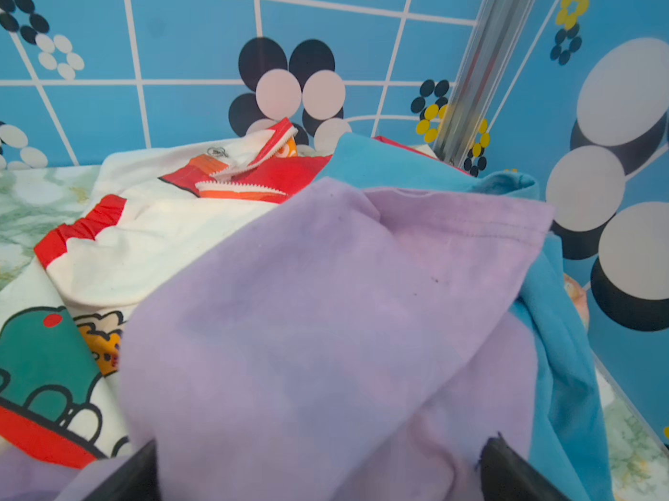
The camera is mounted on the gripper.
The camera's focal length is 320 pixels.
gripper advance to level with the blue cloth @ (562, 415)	6.9 cm
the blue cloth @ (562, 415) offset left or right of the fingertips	right by 14.1 cm
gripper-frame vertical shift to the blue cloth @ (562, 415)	down by 6.7 cm
